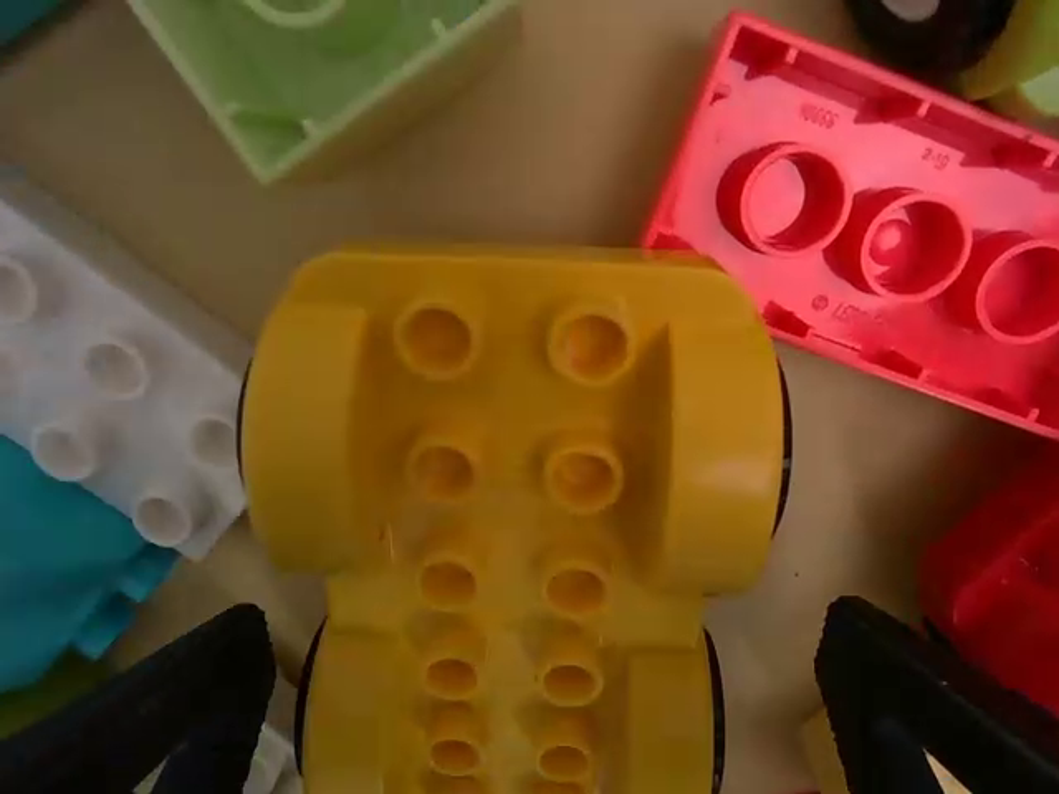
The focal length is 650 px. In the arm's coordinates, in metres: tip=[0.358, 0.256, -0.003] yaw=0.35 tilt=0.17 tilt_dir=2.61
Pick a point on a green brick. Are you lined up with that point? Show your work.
Green brick: at (316, 75)
Where the gripper would land: (547, 637)
Gap right in the image ≈ -0.027 m
Gap up in the image ≈ 0.076 m
Image right, in the arm's axes = (cos(yaw), sin(yaw)) = (cos(0.35), sin(0.35)) = (0.939, 0.343)
Image up, in the arm's axes = (-sin(yaw), cos(yaw)) = (-0.343, 0.939)
Move = gap right × image right + gap up × image up = -0.027 × (0.939, 0.343) + 0.076 × (-0.343, 0.939) = (-0.051, 0.062) m
Goal = tip + move = (0.358, 0.256) + (-0.051, 0.062) = (0.307, 0.318) m
Distance to move = √((-0.051)² + 0.062²) = 0.080 m
Lined up (within 0.02 m)? 0.080 ≥ 0.02, so no
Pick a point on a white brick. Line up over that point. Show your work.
White brick: at (116, 356)
Where the gripper would land: (547, 637)
Gap right in the image ≈ -0.061 m
Gap up in the image ≈ 0.041 m
Image right, in the arm's axes = (cos(yaw), sin(yaw)) = (cos(0.35), sin(0.35)) = (0.939, 0.343)
Image up, in the arm's axes = (-sin(yaw), cos(yaw)) = (-0.343, 0.939)
Move = gap right × image right + gap up × image up = -0.061 × (0.939, 0.343) + 0.041 × (-0.343, 0.939) = (-0.071, 0.018) m
Goal = tip + move = (0.358, 0.256) + (-0.071, 0.018) = (0.287, 0.274) m
Distance to move = √((-0.071)² + 0.018²) = 0.073 m
Lined up to begin with (within 0.02 m)? 0.073 ≥ 0.02, so no
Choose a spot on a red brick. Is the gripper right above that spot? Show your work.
Red brick: at (894, 224)
Where the gripper would land: (547, 637)
Gap right in the image ≈ 0.044 m
Gap up in the image ≈ 0.059 m
Image right, in the arm's axes = (cos(yaw), sin(yaw)) = (cos(0.35), sin(0.35)) = (0.939, 0.343)
Image up, in the arm's axes = (-sin(yaw), cos(yaw)) = (-0.343, 0.939)
Move = gap right × image right + gap up × image up = 0.044 × (0.939, 0.343) + 0.059 × (-0.343, 0.939) = (0.021, 0.070) m
Goal = tip + move = (0.358, 0.256) + (0.021, 0.070) = (0.379, 0.326) m
Distance to move = √(0.021² + 0.070²) = 0.073 m
Lined up (within 0.02 m)? 0.073 ≥ 0.02, so no
